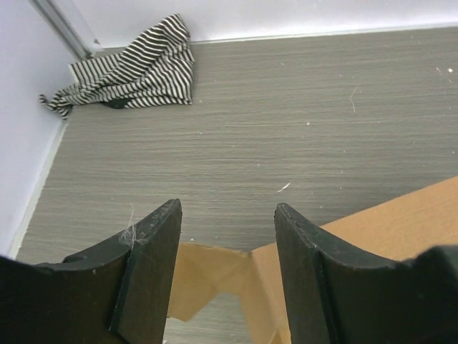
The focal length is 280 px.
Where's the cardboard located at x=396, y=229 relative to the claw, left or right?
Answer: right
